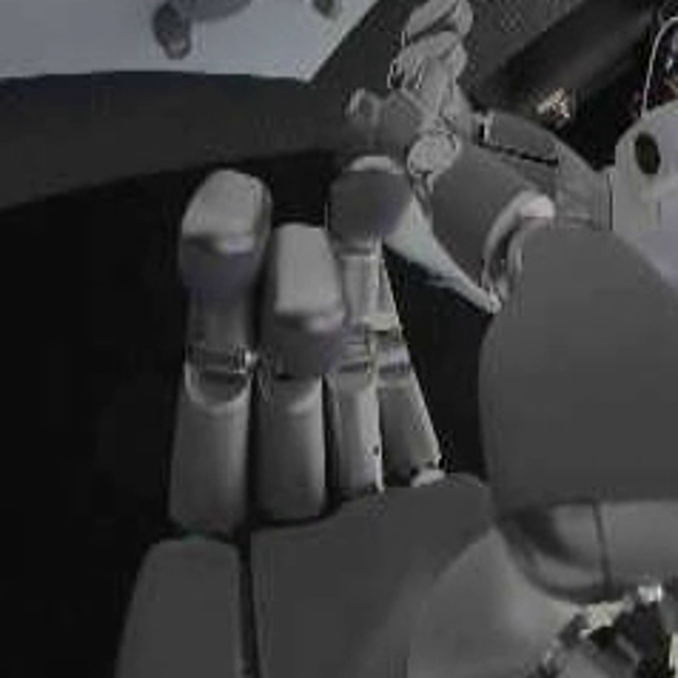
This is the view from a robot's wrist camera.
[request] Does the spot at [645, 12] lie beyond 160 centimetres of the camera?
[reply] No
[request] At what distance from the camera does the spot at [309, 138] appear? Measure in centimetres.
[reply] 46.4 centimetres
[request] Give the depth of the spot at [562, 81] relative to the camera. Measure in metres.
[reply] 1.055 metres
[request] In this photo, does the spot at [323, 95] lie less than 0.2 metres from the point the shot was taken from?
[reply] No
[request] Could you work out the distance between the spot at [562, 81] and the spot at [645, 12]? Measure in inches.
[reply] 14.3 inches
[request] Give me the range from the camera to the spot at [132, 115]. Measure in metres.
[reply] 0.247 metres
